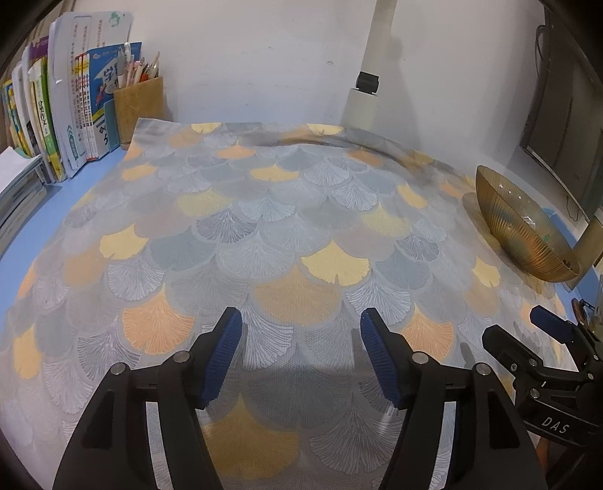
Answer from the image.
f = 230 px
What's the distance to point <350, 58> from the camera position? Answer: About 28.2 cm
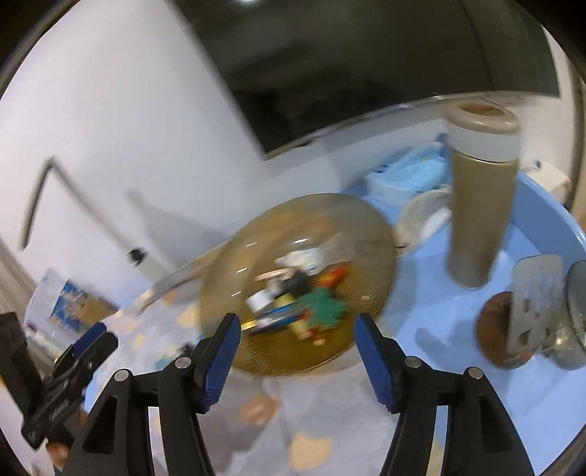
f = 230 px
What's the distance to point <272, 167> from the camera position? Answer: About 41.2 cm
